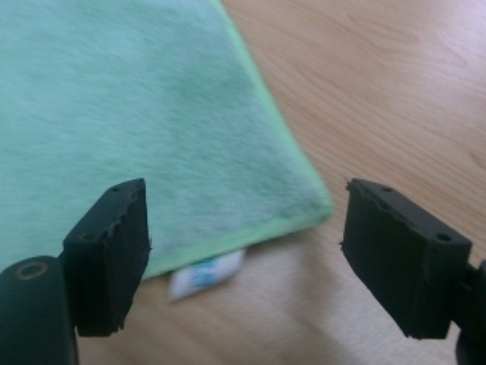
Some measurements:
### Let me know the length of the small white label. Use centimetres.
2.8 cm

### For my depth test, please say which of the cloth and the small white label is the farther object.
The cloth

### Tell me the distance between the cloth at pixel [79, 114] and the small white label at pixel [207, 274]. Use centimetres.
8.9 cm

